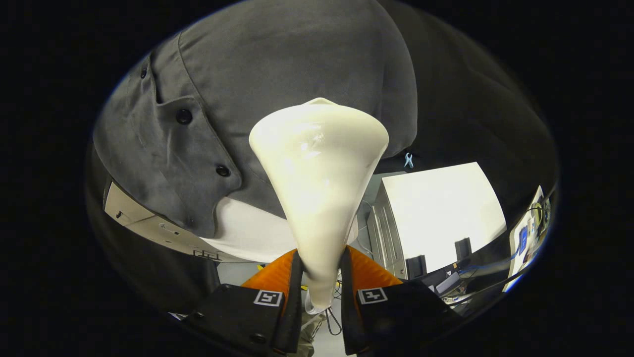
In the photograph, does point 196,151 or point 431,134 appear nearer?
point 196,151

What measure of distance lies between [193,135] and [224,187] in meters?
0.077

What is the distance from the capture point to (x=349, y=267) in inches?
3.87

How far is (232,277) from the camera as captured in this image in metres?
0.609

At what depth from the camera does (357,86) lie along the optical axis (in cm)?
11.7

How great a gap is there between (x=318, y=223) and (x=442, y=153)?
1.083m

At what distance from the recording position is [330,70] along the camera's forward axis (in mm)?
98

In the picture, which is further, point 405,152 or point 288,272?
point 405,152

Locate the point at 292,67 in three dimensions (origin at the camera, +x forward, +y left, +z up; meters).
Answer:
(0.090, 0.021, 0.101)

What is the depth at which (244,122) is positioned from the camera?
0.384ft

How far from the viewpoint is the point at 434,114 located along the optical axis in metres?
0.667

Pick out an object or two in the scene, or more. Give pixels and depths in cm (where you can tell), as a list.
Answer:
- steamer [317, 178]
- button strip [198, 144]: 11.7 cm
- grey shirt [297, 64]: 8.8 cm
- white cabinet [436, 213]: 43.3 cm
- cord [333, 322]
- small blue clip [408, 160]: 106.1 cm

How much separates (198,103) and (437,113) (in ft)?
3.329

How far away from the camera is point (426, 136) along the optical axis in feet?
2.697

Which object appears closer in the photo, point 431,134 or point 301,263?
point 301,263

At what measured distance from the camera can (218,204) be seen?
192 mm

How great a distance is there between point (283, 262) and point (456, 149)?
1082mm

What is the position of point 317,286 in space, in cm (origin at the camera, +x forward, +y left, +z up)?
(11.7, 0.3, -10.2)
